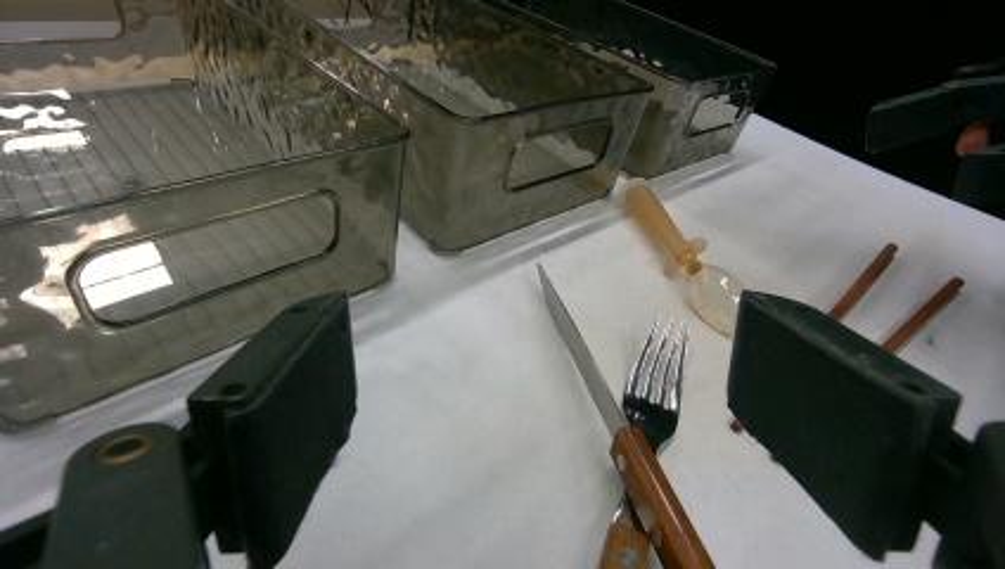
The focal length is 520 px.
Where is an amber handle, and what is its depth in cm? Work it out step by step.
Position in the image: (657, 510)
Opposite edges: (639, 513), (675, 495)
Size in the image = √((675 - 639)² + (513 - 495)²) = 40 px
True size ≈ 1.3 cm
Depth = focal length · true size / size in the image = 520 · 1.3 / 40 = 16.9 cm
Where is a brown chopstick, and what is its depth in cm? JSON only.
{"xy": [944, 295], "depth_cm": 32.8}
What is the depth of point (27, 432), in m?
0.160
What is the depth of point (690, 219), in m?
0.352
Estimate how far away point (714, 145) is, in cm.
42.9
